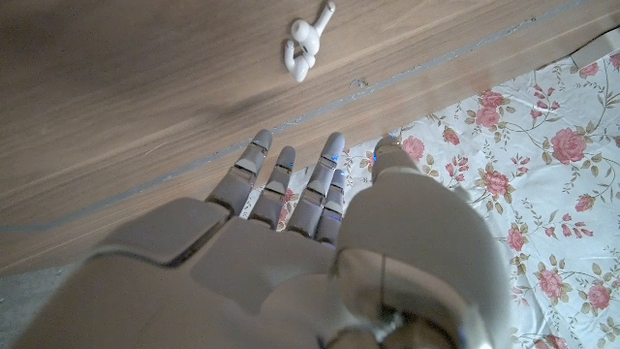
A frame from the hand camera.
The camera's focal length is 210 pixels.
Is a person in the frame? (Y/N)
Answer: N
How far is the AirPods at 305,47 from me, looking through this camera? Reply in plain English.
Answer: The depth at the AirPods at 305,47 is 16.3 centimetres.
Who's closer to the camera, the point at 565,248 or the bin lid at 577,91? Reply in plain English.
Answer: No bin lid in view, so I can't say.
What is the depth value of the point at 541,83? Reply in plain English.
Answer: The estimated depth of the point at 541,83 from the camera is 55.8 centimetres.
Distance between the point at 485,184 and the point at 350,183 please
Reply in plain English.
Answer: The actual distance between the point at 485,184 and the point at 350,183 is close to 33.2 centimetres.
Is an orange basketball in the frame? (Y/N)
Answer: N
